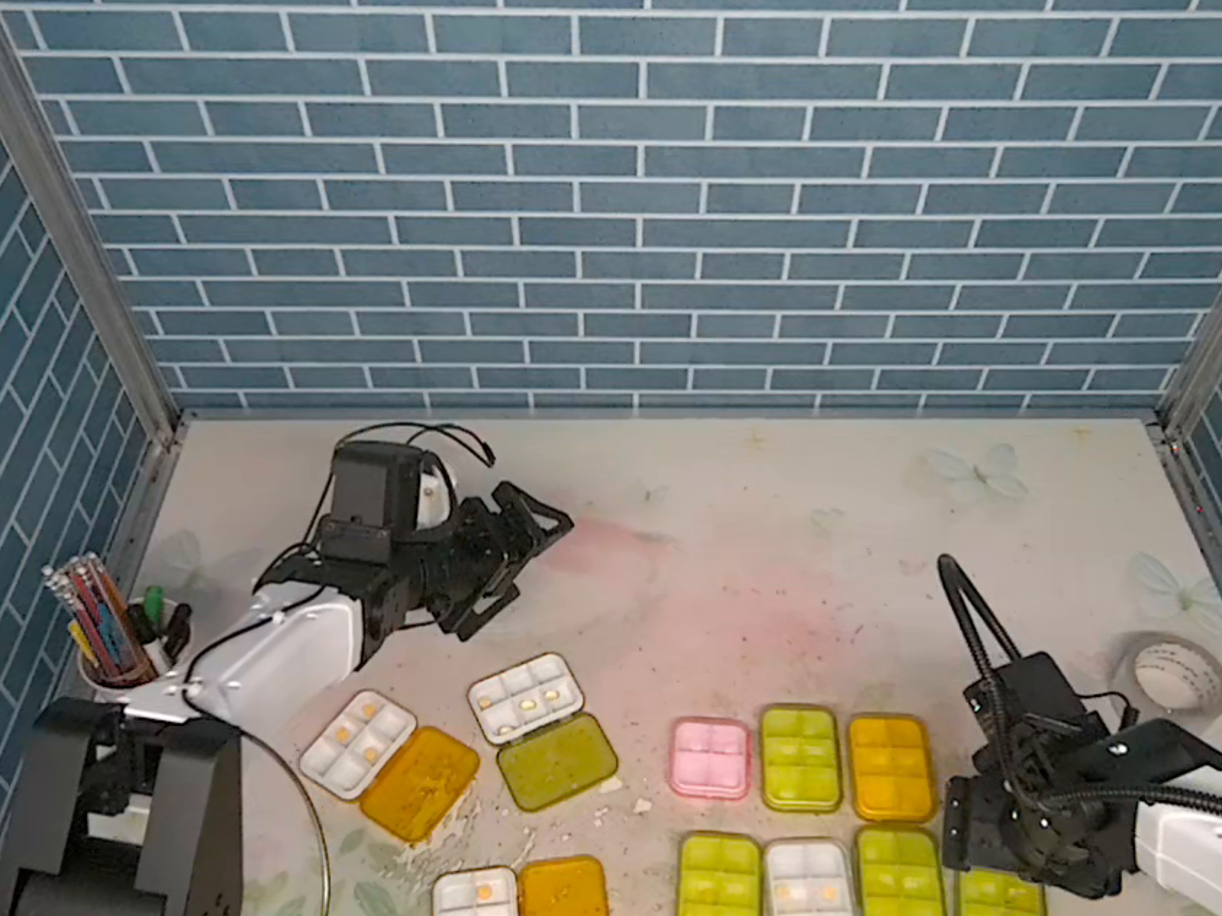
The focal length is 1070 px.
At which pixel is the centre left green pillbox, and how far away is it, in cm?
(550, 747), 97.2 cm
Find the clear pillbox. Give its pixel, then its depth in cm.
(809, 883), 88.0 cm
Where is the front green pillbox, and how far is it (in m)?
(719, 873), 0.882 m
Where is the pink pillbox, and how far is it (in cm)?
(706, 760), 94.9 cm
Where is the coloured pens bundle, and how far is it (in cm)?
(122, 639), 89.5 cm
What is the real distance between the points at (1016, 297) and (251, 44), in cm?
79.8
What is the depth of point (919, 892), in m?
0.882
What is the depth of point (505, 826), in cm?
92.5
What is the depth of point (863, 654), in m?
1.043
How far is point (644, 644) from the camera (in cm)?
104.8
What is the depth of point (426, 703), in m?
0.989
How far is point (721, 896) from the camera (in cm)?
87.2
